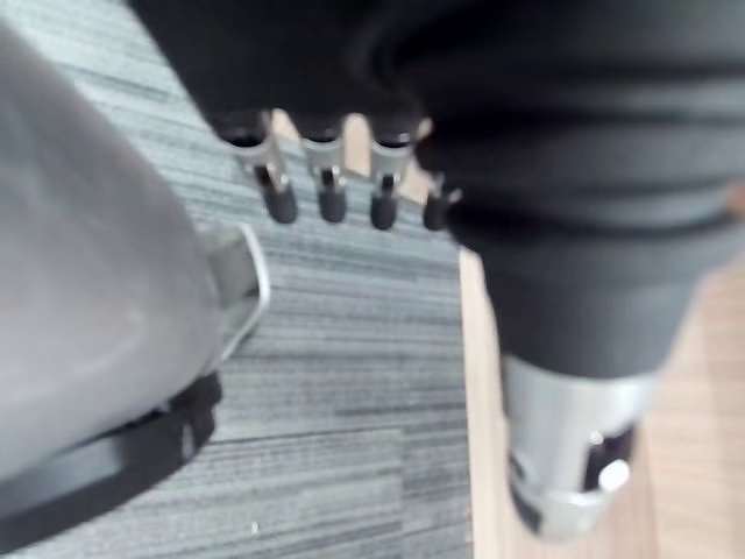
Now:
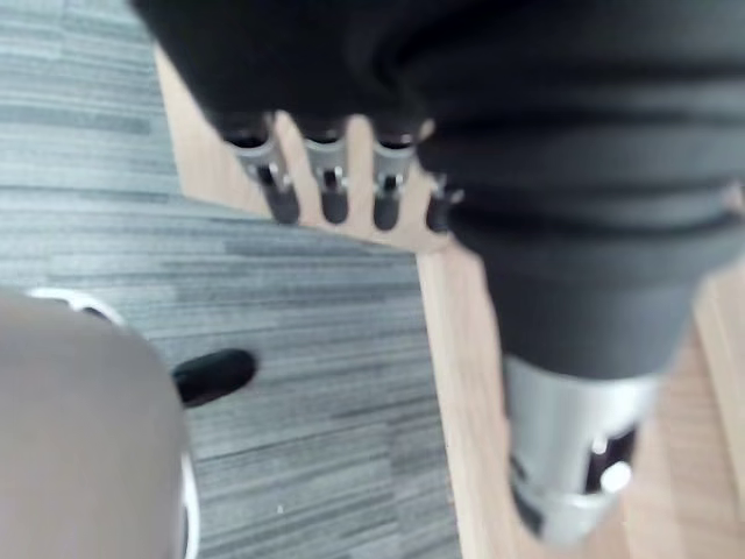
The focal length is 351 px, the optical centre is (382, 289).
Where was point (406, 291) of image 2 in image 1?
[442, 273]
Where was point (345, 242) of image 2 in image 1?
hidden
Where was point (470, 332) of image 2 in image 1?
hidden
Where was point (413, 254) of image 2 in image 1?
hidden
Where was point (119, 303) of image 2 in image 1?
hidden
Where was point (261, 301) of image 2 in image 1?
[268, 250]
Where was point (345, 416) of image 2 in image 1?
[353, 414]
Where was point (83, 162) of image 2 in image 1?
[67, 32]
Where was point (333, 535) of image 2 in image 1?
out of view
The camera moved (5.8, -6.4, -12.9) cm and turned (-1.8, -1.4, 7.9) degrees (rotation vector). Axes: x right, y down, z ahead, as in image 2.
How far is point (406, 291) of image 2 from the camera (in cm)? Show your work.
Same point in image 1: (442, 273)
Lens distortion: small
Corrected for the turn = (442, 273) rotated by (1.8, 1.4, -7.9) degrees = (447, 253)
Parallax in x = 447 - 406 = 41 px
Pixels from centre = 447 - 382 = 65 px
Depth = (focal length · move right - pixels from centre · move ahead) / parallax = (351 · 5.8 - 65 · (-12.9)) / 41 = (2035.8 - (-838.5)) / 41 = 2874.3 / 41 = 70.1 cm
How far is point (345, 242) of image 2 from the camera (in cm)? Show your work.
Same point in image 1: hidden, so can't triangulate
Depth ≈ 66.4 cm
